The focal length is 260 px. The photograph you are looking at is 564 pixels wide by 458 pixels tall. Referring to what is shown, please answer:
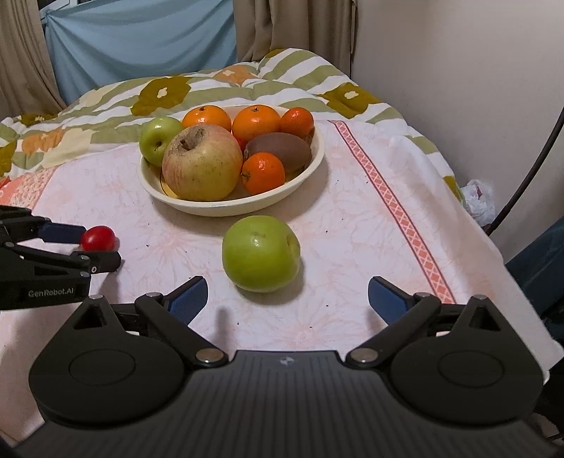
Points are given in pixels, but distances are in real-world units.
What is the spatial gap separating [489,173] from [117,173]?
3.032 feet

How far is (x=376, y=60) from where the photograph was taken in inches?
40.95

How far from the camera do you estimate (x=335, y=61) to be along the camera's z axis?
126.1cm

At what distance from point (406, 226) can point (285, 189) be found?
119mm

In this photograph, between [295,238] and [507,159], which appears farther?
[507,159]

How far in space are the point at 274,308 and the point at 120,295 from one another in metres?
0.126

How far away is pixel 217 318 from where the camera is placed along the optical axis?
0.170 meters

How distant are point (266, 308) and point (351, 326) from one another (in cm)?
6.1

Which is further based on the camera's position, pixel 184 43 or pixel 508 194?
pixel 184 43

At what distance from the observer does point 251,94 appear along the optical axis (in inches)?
31.23

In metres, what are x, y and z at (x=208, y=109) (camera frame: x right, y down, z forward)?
(-0.087, -0.123, 0.272)

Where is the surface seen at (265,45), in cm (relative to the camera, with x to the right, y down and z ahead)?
(-9.8, -82.3, 105.7)

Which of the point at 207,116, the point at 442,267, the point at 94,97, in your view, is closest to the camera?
the point at 442,267

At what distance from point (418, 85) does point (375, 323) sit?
3.305 ft

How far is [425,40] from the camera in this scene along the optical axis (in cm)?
70.3

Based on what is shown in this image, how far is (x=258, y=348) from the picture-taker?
156 millimetres

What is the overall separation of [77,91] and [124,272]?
1.663 m

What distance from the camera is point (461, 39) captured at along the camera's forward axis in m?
0.552

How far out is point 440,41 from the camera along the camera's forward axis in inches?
25.27

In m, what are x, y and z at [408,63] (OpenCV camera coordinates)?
(0.497, -0.633, 0.849)

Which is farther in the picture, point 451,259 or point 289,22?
point 289,22

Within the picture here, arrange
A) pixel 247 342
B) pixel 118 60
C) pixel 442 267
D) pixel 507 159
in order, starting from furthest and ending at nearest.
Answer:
pixel 118 60 → pixel 507 159 → pixel 442 267 → pixel 247 342

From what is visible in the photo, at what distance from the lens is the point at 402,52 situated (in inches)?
33.59
